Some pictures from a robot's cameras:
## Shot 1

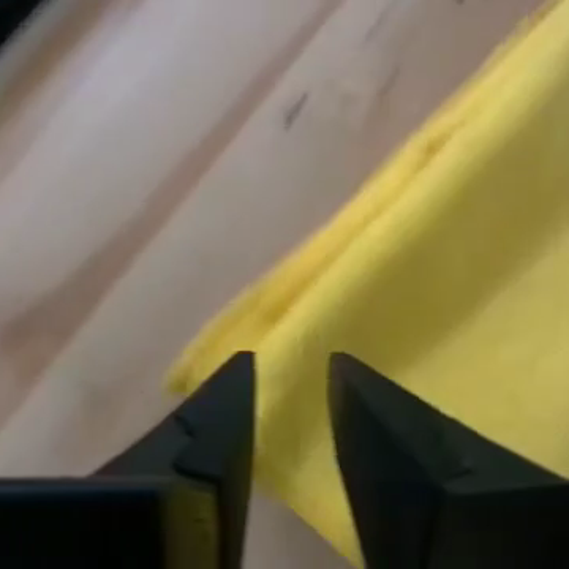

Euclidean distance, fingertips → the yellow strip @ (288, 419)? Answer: ~0.9 inches.
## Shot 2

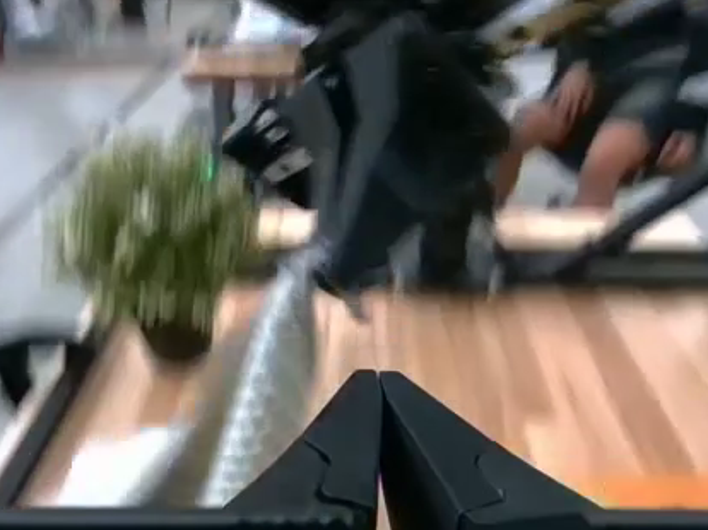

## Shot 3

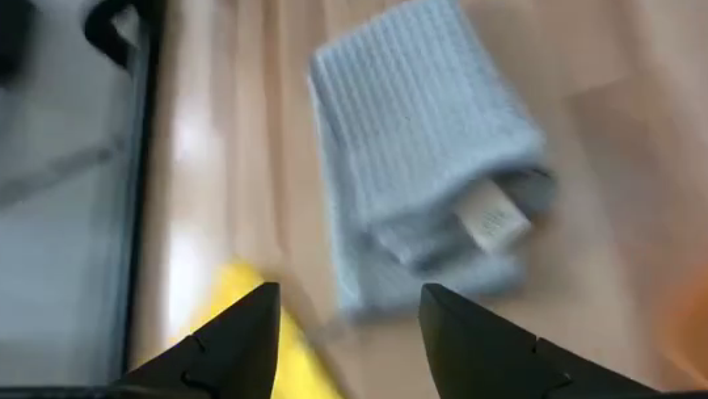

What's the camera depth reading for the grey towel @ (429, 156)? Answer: ~9.0 inches.
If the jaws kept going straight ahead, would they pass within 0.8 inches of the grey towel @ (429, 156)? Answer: No.
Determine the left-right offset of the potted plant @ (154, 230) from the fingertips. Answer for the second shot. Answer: Left by 5.9 inches.
